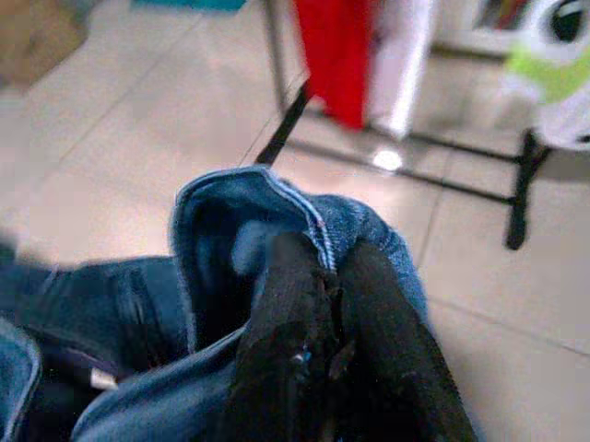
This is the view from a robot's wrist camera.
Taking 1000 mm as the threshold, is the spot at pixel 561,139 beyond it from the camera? Nope
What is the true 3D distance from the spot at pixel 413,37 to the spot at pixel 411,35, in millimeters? 6 mm
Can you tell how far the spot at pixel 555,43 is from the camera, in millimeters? 658 mm
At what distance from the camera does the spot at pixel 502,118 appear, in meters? 0.990 m
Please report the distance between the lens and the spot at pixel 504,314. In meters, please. 0.755 m
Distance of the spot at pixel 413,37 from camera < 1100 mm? Yep
